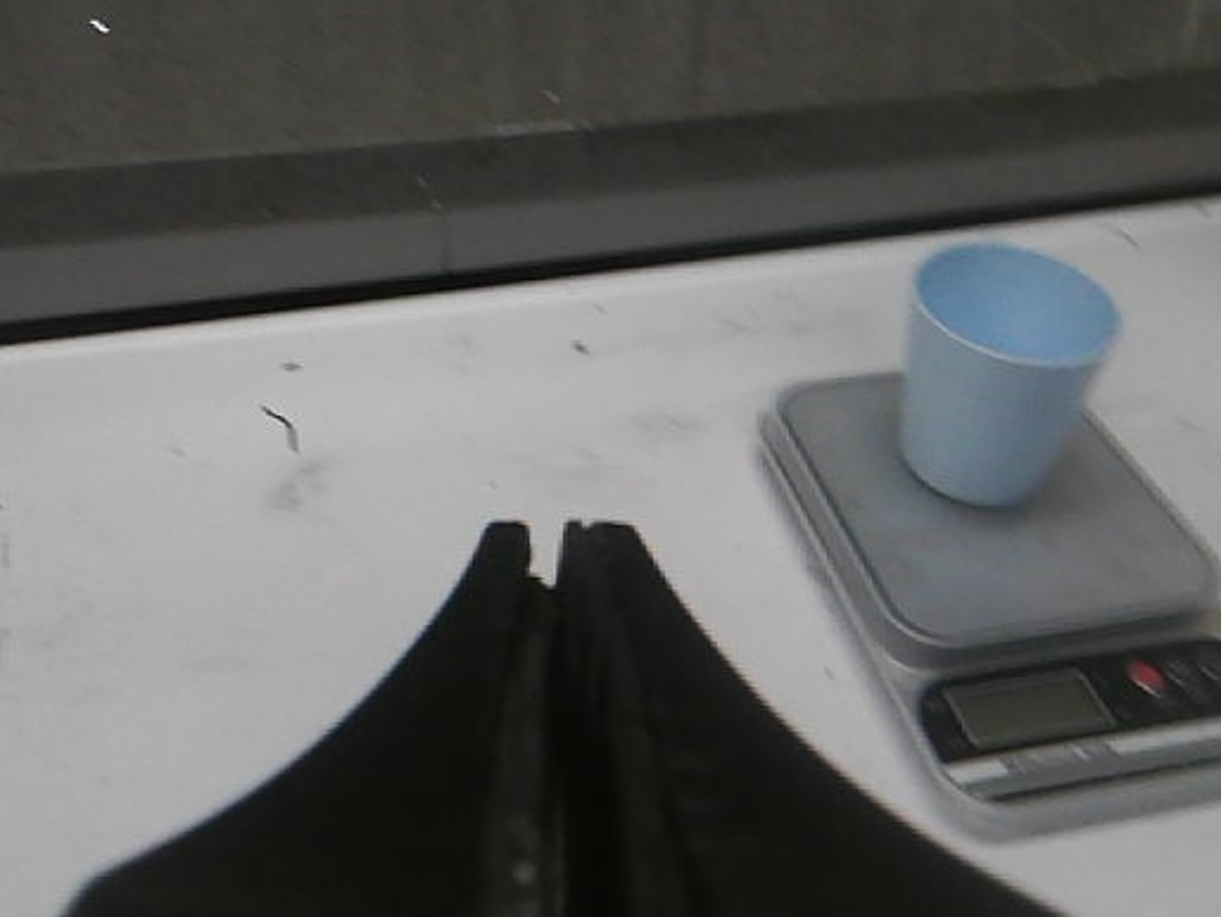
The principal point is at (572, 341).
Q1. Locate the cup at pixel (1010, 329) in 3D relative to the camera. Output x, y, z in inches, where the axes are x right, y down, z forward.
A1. 7.0, -0.2, 18.6

